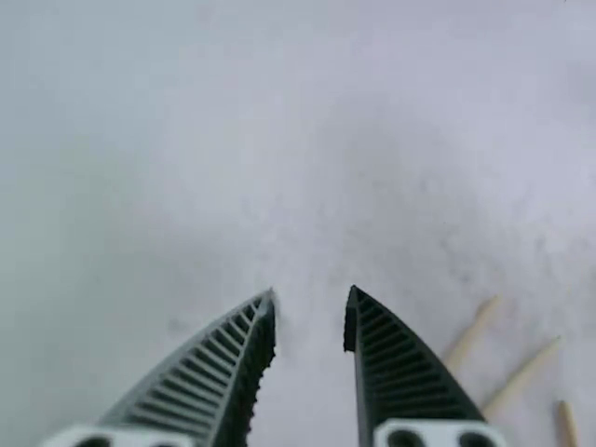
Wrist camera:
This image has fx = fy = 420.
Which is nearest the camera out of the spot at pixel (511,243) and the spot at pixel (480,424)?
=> The spot at pixel (480,424).
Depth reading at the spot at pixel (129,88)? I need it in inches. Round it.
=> 10 inches.
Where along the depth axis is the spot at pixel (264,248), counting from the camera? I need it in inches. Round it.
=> 9 inches.
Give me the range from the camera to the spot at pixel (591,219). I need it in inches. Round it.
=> 8 inches.
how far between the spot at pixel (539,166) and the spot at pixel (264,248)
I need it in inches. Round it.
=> 6 inches.
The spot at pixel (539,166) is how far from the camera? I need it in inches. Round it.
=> 9 inches.
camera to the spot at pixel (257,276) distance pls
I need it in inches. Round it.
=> 8 inches.
